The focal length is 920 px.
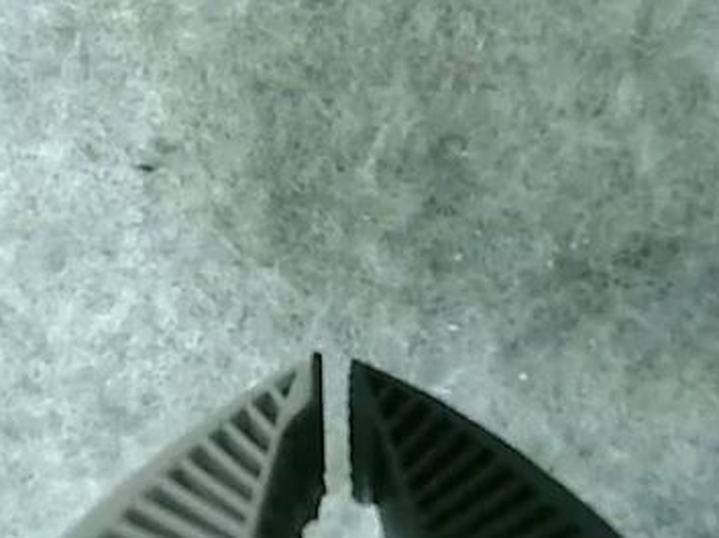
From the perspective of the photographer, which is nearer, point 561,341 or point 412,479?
point 412,479

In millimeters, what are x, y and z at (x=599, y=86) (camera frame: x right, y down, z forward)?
(31, -23, 117)

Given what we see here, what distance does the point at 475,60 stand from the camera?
0.392ft

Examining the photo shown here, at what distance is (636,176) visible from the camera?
0.388 feet

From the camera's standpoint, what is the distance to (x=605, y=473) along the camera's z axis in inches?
5.04

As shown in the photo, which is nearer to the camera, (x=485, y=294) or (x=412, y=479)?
(x=412, y=479)

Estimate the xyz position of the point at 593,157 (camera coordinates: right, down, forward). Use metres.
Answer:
(0.031, -0.014, 0.119)

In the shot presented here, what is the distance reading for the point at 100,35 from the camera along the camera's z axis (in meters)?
0.13

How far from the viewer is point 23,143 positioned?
0.14 meters

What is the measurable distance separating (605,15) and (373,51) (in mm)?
30

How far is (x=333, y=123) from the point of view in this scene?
12.5cm

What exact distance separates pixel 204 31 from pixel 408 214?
0.122 ft

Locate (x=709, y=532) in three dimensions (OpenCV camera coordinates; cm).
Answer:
(4.8, 3.6, 12.7)

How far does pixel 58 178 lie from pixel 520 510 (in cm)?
8.2

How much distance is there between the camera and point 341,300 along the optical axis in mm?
130

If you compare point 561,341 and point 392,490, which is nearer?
point 392,490

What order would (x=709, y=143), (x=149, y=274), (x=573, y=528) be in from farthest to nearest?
1. (x=149, y=274)
2. (x=709, y=143)
3. (x=573, y=528)

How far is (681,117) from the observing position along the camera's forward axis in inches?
4.55

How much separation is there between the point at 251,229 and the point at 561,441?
0.05m

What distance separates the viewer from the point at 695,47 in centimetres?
11.3

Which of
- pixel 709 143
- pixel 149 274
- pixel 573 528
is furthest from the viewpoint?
pixel 149 274

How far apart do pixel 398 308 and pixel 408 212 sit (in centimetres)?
1.4
